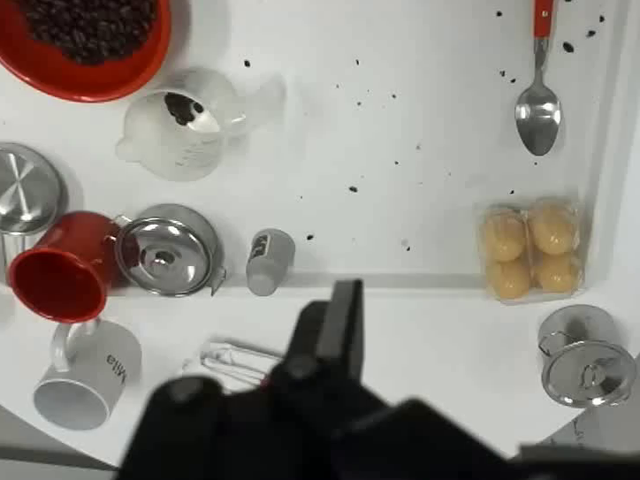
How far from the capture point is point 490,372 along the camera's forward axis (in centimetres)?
76.6

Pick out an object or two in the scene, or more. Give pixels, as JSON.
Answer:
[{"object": "clear jug", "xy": [161, 140]}]

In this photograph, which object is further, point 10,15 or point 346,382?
point 10,15

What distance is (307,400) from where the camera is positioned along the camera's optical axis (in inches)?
4.30

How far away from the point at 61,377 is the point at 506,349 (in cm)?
48.2

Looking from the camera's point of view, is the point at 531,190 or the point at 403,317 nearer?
the point at 531,190

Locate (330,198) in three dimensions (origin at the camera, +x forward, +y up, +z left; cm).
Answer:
(66.2, 4.2, -1.1)

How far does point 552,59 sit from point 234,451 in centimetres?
53.6

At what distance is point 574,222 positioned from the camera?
1.939ft

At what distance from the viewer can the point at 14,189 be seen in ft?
2.20

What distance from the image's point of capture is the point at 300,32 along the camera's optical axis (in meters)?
0.58

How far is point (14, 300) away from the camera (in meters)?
0.78

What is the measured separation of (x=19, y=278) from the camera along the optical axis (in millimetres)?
653

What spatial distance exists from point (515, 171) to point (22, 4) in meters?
0.46

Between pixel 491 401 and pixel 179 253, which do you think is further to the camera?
pixel 491 401

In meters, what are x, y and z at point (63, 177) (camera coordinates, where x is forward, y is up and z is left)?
(0.685, 0.062, 0.251)

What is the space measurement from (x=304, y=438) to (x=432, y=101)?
0.52 metres

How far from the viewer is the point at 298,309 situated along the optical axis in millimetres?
739
